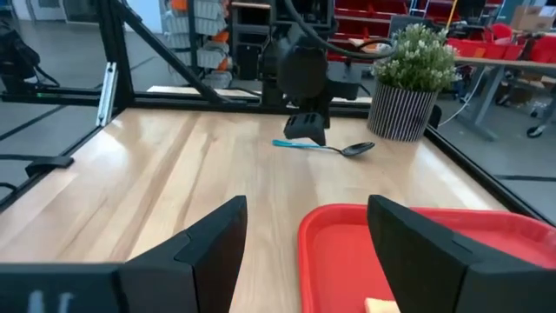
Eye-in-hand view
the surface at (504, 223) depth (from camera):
37.2 cm
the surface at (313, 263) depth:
29.8 cm
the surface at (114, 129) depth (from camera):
54.2 cm
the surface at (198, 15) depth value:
200.9 cm
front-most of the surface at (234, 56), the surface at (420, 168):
the surface at (420, 168)
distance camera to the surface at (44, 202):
35.9 cm
